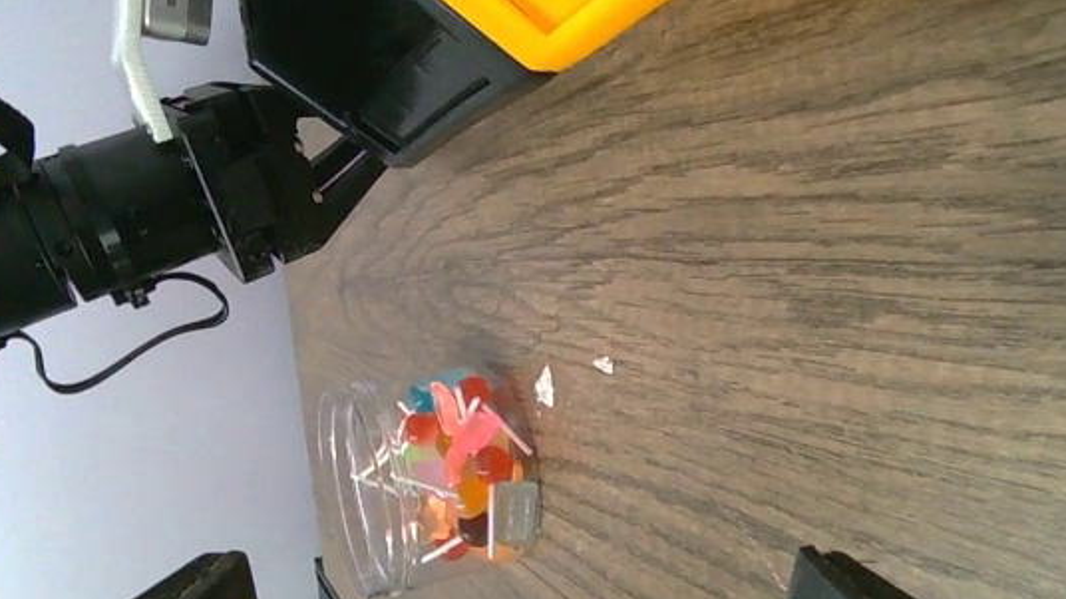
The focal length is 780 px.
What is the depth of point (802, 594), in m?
0.09
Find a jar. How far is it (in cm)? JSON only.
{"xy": [426, 456], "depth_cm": 29.9}
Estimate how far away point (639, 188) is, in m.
0.21
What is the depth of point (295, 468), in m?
0.78
